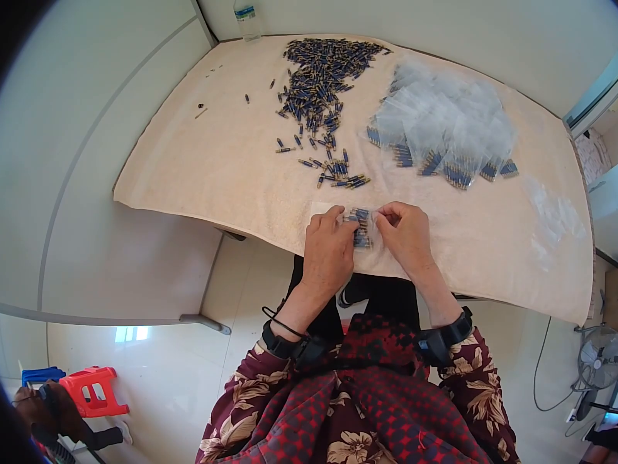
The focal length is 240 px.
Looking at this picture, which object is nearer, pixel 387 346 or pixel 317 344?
pixel 317 344

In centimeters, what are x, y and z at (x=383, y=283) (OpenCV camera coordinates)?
(19.8, 14.0, 60.7)

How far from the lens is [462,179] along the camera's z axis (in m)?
0.377

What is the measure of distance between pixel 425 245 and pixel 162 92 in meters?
0.884

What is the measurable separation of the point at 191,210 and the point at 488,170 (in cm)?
61.4

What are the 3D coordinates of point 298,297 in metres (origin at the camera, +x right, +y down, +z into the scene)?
(-0.017, 0.096, 0.339)

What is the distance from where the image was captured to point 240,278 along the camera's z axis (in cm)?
120.2

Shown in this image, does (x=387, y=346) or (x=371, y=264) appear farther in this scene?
(x=387, y=346)

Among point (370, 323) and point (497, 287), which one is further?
point (370, 323)

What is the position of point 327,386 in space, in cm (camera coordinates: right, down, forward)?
(2.0, 20.4, 26.6)

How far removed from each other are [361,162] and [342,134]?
0.077 meters

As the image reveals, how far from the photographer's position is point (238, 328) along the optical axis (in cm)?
110.9

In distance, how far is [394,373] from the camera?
1.125ft

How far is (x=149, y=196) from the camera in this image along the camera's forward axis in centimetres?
47.3

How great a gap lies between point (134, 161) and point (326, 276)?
0.631m

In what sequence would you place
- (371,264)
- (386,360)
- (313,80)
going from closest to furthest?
(371,264) < (386,360) < (313,80)

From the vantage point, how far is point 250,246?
124.6cm

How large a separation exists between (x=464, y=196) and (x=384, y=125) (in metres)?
0.210

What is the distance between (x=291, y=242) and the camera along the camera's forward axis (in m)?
0.393

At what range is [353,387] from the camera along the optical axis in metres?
0.285

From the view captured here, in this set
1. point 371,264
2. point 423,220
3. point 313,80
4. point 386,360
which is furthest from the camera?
point 313,80

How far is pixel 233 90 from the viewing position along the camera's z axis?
1.759ft

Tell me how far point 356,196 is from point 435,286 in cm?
20.1
